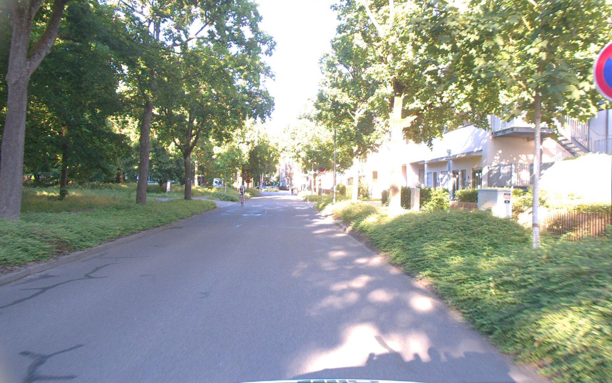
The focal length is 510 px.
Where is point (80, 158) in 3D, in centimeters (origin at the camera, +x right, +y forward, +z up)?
(-1314, 2937, 164)

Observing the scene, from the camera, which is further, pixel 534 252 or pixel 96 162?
pixel 96 162

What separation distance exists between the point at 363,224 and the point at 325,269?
7.95 metres

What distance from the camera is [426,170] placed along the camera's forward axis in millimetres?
42327

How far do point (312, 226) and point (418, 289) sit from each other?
12373 millimetres

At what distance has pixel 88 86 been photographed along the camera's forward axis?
1818 cm

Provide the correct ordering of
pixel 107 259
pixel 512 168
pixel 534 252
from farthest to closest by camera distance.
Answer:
pixel 512 168, pixel 107 259, pixel 534 252

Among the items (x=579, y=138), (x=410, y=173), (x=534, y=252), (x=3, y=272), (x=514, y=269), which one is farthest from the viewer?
(x=410, y=173)

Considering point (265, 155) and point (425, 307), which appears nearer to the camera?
point (425, 307)

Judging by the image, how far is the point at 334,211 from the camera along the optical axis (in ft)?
93.5

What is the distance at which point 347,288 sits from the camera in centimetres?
789

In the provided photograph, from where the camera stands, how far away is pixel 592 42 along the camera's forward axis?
8.49 m

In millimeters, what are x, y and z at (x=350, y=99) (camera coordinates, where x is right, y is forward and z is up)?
(2200, 28403, 4661)

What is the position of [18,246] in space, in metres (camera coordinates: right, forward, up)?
(-5.51, 9.70, -1.05)

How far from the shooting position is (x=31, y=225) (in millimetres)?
10588

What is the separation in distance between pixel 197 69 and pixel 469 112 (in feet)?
37.8

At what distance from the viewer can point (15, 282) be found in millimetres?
8373

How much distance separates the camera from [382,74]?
699 inches

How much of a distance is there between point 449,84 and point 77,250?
882cm

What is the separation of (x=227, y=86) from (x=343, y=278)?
1815 cm

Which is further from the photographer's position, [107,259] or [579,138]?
[579,138]

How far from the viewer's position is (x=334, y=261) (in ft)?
35.5

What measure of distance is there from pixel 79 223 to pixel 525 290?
35.9 ft
